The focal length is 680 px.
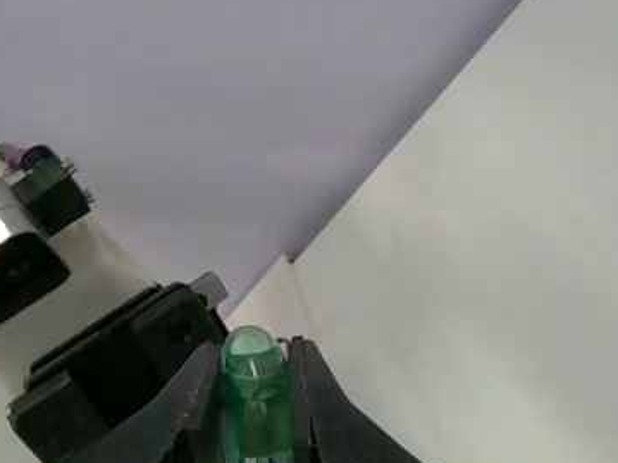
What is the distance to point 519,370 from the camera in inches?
17.60

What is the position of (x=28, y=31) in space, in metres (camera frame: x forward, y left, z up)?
(0.635, 0.263, 0.187)

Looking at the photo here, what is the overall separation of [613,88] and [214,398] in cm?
49.4

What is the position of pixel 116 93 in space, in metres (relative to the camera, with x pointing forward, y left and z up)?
(0.687, 0.195, 0.138)

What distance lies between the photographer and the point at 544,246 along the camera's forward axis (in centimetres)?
49.0

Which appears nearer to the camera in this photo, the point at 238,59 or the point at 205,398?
the point at 205,398

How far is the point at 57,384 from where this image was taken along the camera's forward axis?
0.646 feet

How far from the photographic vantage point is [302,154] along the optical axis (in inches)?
29.79

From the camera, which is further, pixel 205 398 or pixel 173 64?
pixel 173 64

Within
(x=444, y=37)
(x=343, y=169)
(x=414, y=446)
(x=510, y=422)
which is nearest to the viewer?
(x=510, y=422)

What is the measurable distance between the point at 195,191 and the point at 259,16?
0.199m

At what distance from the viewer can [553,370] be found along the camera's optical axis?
425 millimetres

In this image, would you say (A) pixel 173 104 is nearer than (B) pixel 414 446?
No

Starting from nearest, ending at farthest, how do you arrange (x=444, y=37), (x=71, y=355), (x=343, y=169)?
(x=71, y=355) < (x=444, y=37) < (x=343, y=169)

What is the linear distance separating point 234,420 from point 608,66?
0.505 m

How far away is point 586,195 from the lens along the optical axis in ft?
1.594

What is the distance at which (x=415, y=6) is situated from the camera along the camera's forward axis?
702mm

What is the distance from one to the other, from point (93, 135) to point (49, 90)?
62 millimetres

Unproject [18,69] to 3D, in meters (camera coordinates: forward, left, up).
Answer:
(0.649, 0.279, 0.155)

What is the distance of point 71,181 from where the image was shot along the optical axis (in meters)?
0.196

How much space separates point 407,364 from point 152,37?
15.59 inches

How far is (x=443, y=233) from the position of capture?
592 millimetres

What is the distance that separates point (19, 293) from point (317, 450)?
0.458 feet
